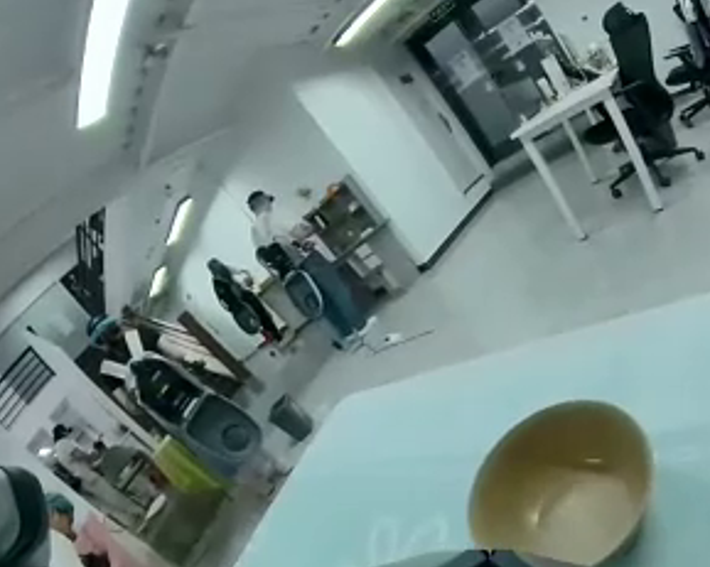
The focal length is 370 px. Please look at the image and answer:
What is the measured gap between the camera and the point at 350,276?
4203 mm

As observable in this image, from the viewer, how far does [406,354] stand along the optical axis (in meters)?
2.54

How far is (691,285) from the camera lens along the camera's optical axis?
3.330ft

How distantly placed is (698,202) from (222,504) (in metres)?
3.96

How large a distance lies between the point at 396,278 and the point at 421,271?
352 millimetres

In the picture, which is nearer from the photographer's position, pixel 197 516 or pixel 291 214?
pixel 197 516

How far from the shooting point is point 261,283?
525.0 cm

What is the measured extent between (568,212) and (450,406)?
196.1cm

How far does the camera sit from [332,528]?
36.2 cm

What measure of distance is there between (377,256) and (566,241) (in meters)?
2.04

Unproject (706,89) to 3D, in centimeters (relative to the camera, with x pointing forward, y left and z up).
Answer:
(222.7, -278.8, 196.0)

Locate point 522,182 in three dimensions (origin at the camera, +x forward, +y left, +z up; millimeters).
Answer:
(4328, -1963, 1329)

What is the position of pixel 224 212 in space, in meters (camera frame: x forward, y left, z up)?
(5.226, 1.720, 0.947)

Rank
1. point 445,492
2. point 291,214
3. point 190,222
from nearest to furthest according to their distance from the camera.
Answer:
1. point 445,492
2. point 291,214
3. point 190,222

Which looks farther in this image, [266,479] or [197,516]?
[197,516]

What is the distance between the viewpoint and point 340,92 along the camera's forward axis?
4.18 metres

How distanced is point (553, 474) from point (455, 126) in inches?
222.95

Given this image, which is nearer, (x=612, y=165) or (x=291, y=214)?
(x=612, y=165)

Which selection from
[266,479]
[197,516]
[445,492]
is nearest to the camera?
[445,492]

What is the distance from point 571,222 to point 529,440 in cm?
210.2

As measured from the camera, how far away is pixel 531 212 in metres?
3.11

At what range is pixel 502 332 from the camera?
1818 millimetres

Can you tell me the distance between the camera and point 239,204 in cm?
500.6
